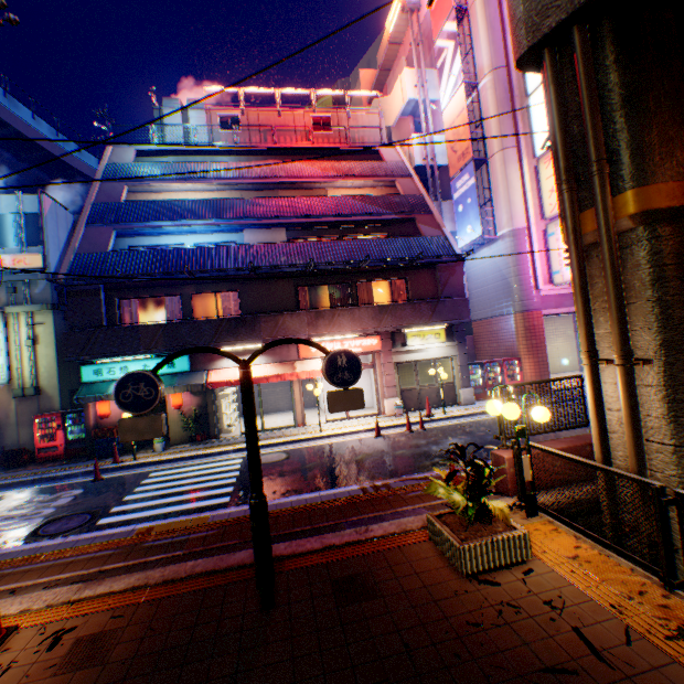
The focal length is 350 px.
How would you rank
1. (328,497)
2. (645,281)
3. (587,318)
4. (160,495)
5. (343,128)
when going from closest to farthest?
1. (645,281)
2. (587,318)
3. (328,497)
4. (160,495)
5. (343,128)

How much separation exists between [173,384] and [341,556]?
12.2 meters

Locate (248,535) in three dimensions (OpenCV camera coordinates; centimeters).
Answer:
(-182, 377, 685)

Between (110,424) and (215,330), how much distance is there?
653cm

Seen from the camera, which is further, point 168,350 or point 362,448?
point 168,350

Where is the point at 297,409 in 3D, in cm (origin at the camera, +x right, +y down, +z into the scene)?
(-217, 328, 1701)

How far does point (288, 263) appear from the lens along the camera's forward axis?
53.0 feet

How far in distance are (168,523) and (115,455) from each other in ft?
25.7

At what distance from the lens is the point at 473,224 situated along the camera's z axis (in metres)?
20.9

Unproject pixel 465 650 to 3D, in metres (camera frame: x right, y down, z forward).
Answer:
(1.25, 3.14, 3.61)

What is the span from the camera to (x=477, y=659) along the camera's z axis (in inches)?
138

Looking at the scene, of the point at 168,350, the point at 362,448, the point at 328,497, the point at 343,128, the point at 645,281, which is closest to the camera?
the point at 645,281

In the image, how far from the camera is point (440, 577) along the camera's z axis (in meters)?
4.77

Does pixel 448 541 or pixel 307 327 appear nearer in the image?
pixel 448 541

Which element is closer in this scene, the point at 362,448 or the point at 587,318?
the point at 587,318

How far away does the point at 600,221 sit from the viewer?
5000 mm

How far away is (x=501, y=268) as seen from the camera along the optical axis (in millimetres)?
20269

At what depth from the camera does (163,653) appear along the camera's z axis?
3.96 m

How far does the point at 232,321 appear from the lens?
602 inches

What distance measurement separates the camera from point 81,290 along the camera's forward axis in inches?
565

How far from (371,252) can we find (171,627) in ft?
50.8

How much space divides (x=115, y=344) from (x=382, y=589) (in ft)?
46.5

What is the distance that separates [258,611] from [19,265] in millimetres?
19406
